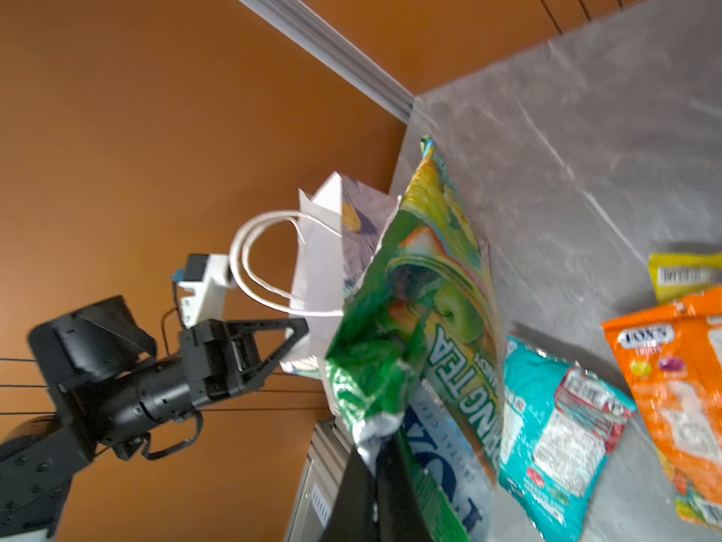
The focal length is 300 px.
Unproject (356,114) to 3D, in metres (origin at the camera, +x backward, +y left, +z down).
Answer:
(-0.664, 0.009, -0.321)

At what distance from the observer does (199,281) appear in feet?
1.062

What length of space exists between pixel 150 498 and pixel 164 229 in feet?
1.492

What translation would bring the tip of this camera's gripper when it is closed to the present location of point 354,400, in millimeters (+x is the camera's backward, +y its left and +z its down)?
(20, 7, -19)

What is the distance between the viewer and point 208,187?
0.543m

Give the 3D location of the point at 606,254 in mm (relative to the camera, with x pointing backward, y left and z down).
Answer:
(-327, -277, -18)

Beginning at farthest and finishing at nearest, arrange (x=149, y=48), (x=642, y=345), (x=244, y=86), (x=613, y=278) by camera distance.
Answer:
(x=244, y=86) → (x=149, y=48) → (x=613, y=278) → (x=642, y=345)

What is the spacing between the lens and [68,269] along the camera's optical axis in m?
0.467

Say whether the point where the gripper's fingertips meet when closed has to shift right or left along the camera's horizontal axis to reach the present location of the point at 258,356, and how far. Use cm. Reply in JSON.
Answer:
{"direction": "left", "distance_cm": 11.3}

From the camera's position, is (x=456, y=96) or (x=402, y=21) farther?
(x=456, y=96)

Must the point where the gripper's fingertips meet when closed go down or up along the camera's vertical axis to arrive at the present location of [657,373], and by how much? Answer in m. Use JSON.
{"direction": "down", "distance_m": 0.033}

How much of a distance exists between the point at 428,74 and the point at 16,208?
2.282ft

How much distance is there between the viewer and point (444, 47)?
526 mm

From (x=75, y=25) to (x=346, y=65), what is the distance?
1.372 ft

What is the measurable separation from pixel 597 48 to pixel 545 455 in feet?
1.570

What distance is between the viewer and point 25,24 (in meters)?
0.408

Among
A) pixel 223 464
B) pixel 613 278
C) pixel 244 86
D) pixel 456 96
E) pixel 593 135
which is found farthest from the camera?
pixel 223 464

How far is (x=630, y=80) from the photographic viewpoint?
1.128 ft

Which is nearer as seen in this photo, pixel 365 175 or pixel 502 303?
pixel 502 303

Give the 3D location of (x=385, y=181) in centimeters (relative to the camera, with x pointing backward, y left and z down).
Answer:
(-73.1, -6.1, -20.3)

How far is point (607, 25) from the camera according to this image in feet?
1.243

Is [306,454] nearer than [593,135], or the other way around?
[593,135]

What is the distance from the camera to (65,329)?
0.893 feet

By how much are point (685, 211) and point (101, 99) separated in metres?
0.739

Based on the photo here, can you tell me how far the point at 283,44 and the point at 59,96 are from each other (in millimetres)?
345

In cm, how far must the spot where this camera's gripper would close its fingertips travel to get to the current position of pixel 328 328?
23.1

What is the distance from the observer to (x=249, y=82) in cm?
54.8
